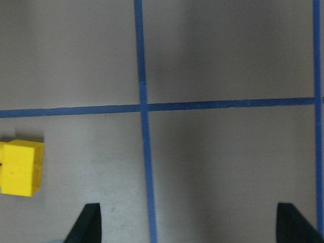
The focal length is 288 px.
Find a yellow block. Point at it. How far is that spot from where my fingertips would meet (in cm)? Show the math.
Where the fingertips would meet: pixel (190, 207), depth ≈ 16.0 cm
Yellow block: pixel (17, 167), depth ≈ 35.1 cm
Ahead = object depth − fingertip depth = 35.1 − 16.0 = 19.1 cm
Right of the fingertips ≈ -19.6 cm
Down from the fingertips ≈ 2.0 cm
Total distance = √(ahead² + right² + down²) = √(19.1² + (-19.6)² + 2.0²) = 27.4 cm
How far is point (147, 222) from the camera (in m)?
0.389
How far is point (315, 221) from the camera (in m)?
0.399
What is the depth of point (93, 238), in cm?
13.1
